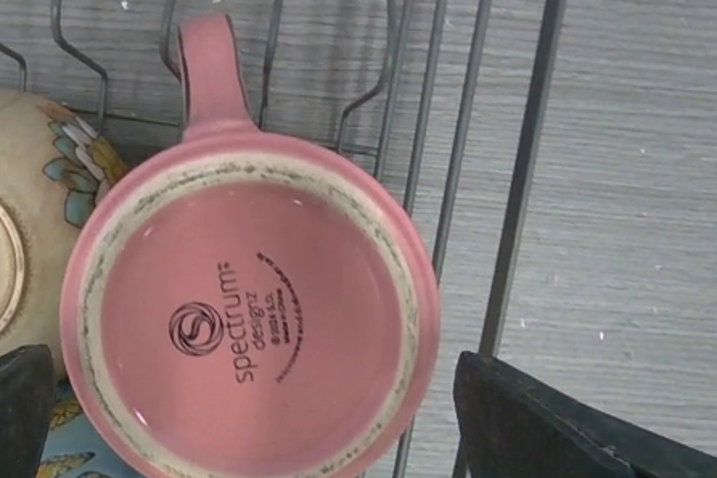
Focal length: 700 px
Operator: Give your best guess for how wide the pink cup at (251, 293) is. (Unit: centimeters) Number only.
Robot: 8.2
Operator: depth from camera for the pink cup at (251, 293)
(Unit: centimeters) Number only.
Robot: 15.4
